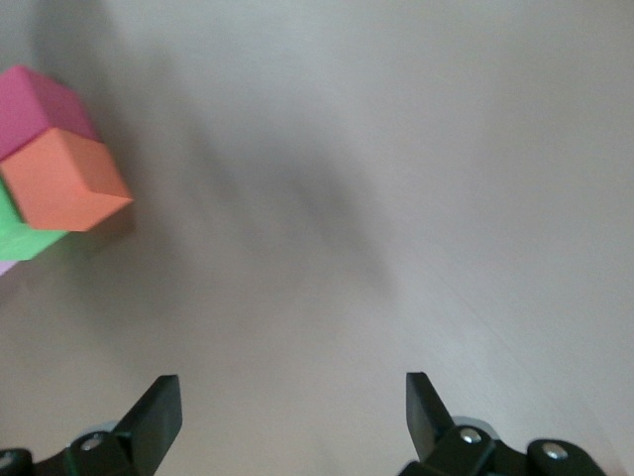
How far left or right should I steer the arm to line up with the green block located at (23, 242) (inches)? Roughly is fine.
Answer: left: 10 in
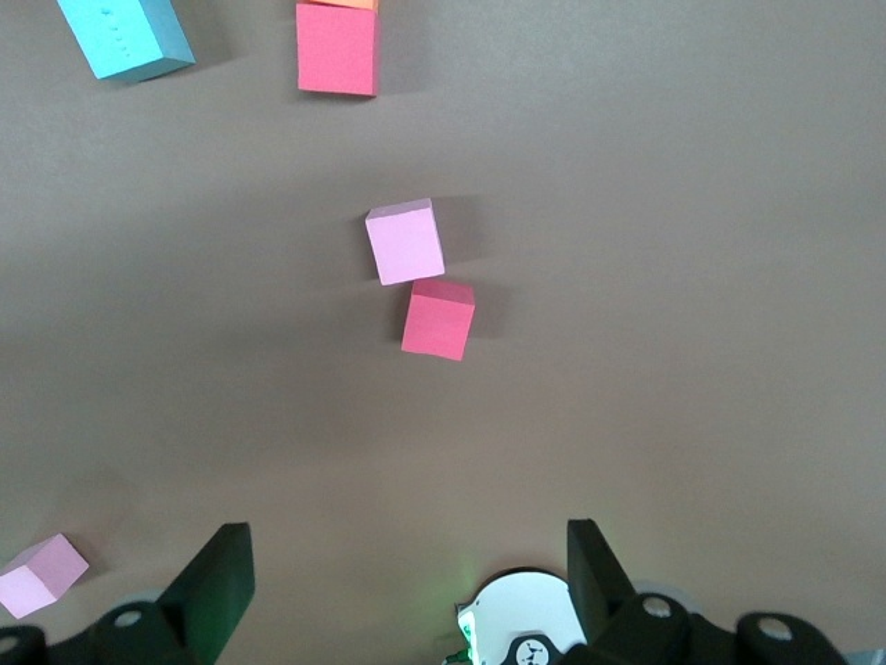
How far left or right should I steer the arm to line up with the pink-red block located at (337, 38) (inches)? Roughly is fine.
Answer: left: 3 in
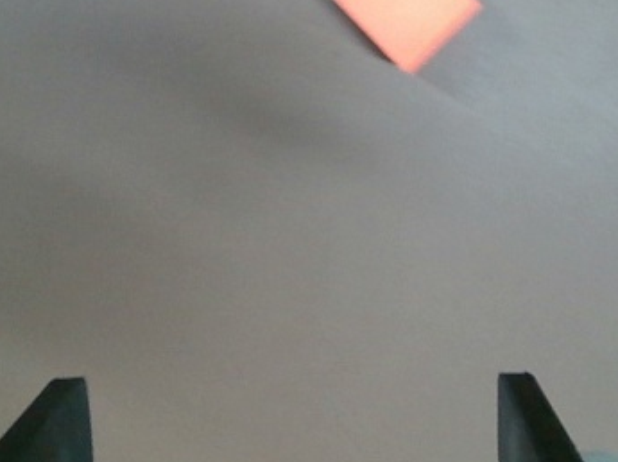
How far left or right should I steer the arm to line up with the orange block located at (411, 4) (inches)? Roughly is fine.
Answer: right: 2 in
